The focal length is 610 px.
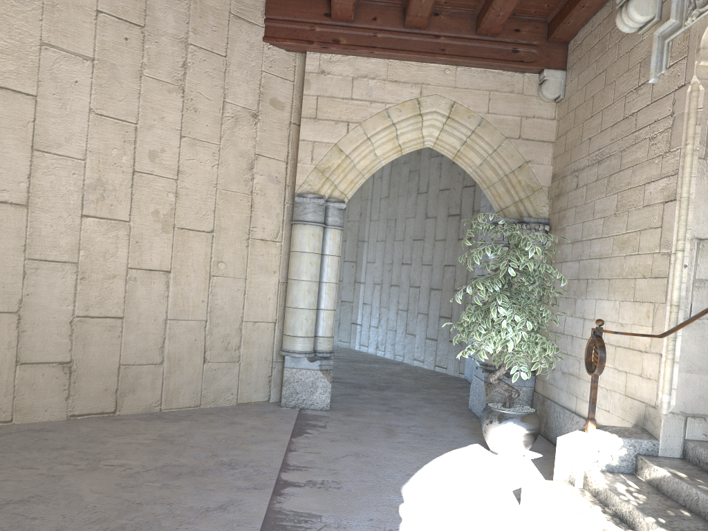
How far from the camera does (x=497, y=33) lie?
16.1 ft

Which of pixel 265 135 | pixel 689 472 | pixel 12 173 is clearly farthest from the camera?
pixel 265 135

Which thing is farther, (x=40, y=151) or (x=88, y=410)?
(x=88, y=410)

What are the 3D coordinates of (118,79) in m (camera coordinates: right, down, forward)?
(-1.59, -1.45, 4.15)

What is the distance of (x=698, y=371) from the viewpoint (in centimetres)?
314

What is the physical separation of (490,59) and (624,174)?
1.74 meters

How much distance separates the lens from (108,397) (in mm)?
4247

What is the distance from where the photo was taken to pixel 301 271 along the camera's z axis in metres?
5.01

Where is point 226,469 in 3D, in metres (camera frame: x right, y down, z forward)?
(-0.69, 0.95, 3.31)

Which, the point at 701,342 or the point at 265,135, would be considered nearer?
the point at 701,342

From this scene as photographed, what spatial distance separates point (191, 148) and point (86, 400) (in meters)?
1.95

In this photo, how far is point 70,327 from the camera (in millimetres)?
4041

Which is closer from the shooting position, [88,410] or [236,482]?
[236,482]

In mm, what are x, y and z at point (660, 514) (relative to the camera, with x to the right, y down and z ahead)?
(1279, 917, 2554)

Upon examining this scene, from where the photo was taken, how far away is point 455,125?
5092 mm

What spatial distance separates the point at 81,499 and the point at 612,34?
423 cm

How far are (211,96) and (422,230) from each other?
457 cm

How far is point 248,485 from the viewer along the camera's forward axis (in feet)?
10.2

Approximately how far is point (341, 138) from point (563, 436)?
2.95 metres

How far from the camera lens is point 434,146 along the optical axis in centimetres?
529

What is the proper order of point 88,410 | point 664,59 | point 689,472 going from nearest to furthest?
1. point 689,472
2. point 664,59
3. point 88,410

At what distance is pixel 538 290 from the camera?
398cm

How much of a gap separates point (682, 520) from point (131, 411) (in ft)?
11.4
